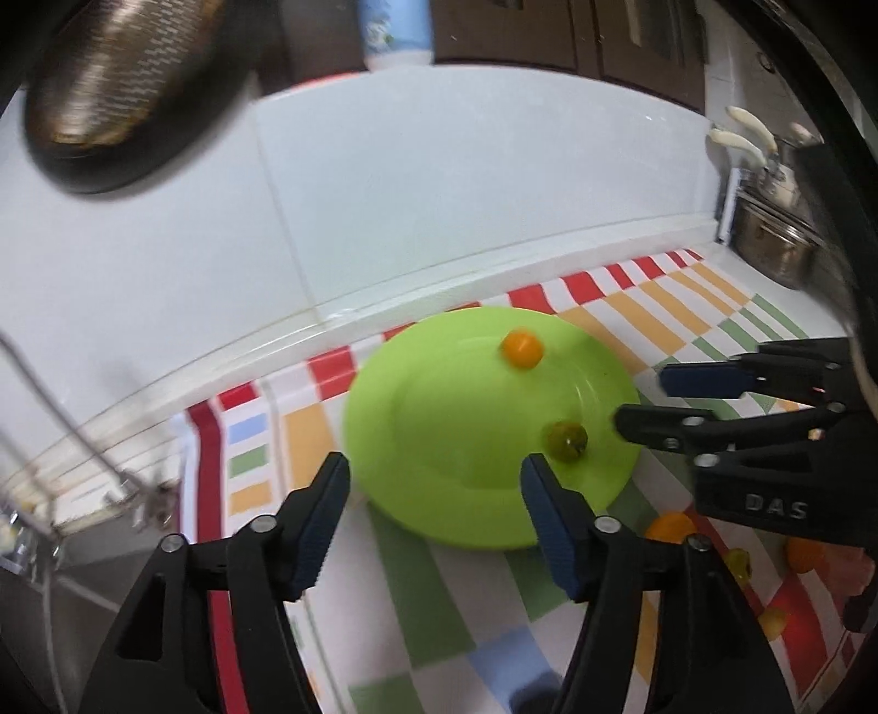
Can you tell me which is farther away, the lime-green plate or the orange cherry tomato? -> orange cherry tomato
Work out how far the orange cherry tomato at (522, 349) is from the lime-green plate at (439, 478). Give it in centimetres. Just the number. -> 11.9
Is the breadth of the orange cherry tomato smaller than 6 cm? Answer yes or no. -> yes
